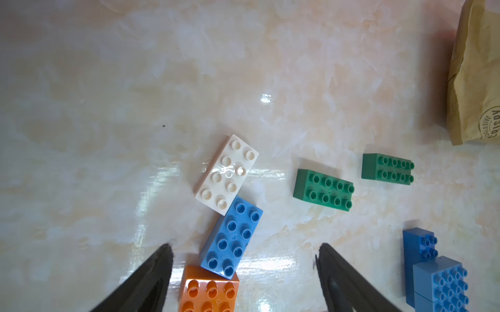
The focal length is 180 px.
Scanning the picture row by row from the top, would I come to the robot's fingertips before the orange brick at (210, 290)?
Yes
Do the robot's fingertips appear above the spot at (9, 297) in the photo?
Yes
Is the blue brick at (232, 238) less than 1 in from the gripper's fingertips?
No
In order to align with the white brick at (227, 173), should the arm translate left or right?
Left
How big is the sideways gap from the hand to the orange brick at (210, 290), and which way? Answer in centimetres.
Left: 3.1 cm
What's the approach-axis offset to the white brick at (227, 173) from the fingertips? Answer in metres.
0.072 m
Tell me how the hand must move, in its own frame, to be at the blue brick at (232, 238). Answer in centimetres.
Left: 1.3 cm / down: 4.8 cm / forward: 4.7 cm
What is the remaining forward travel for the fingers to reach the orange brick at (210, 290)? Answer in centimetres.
2.0 cm
